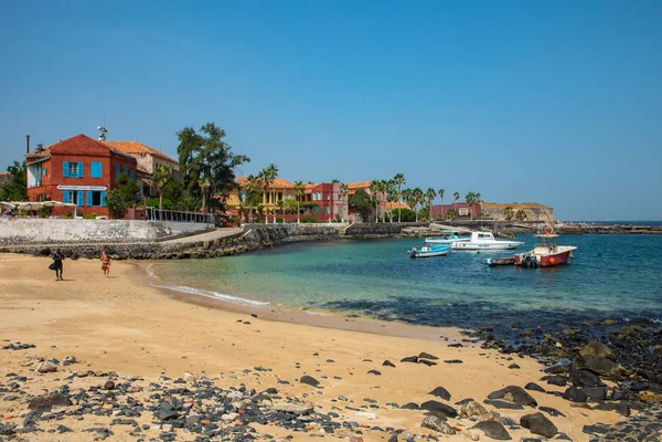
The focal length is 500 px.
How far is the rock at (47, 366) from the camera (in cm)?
920.3
